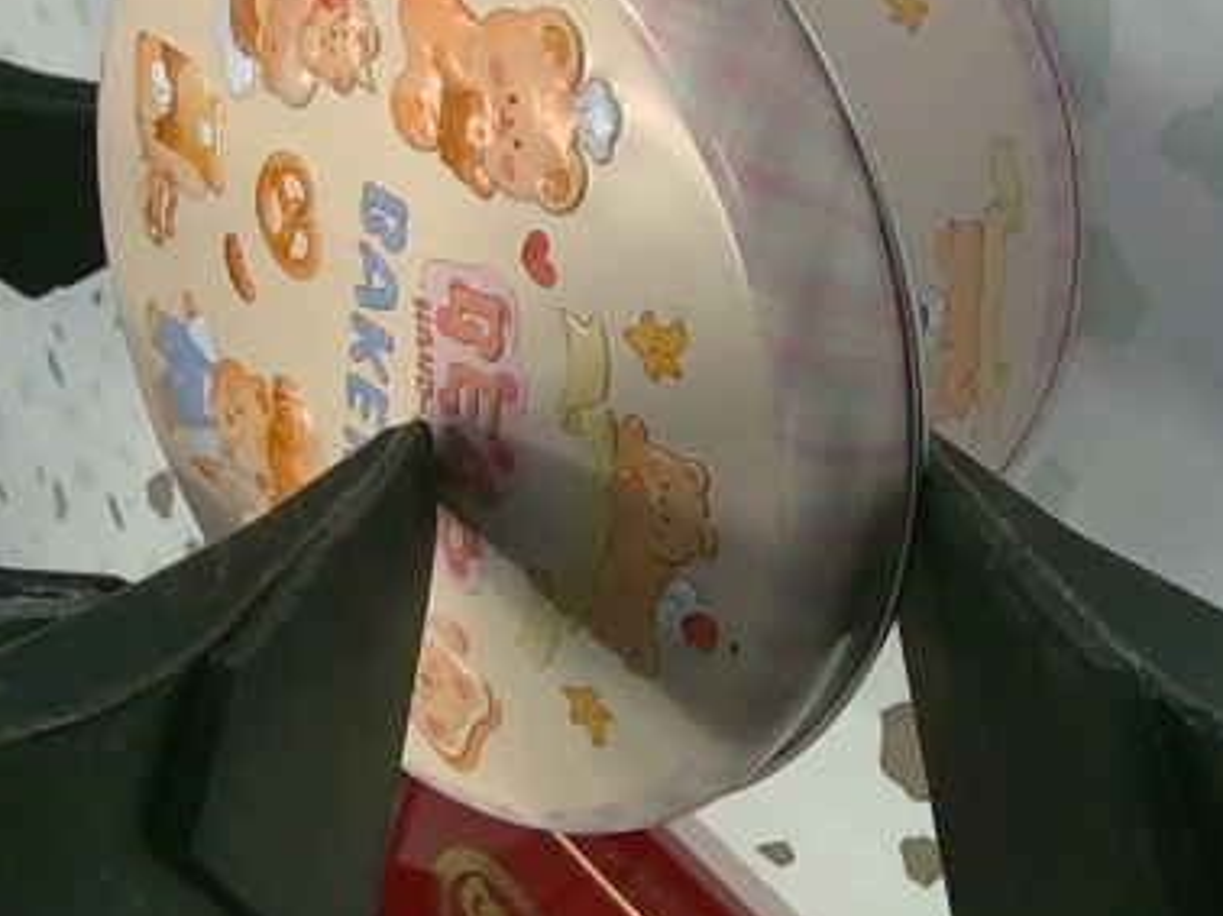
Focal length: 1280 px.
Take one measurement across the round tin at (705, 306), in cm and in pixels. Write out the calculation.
Actual span ~ 13.5 cm
Opposite edges: (107, 236), (1061, 348)
Span in pixels = sqrt((1061 - 107)**2 + (348 - 236)**2) = 961 px
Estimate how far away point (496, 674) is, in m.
0.15
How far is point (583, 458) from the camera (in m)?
0.13
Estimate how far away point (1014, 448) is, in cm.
17.5
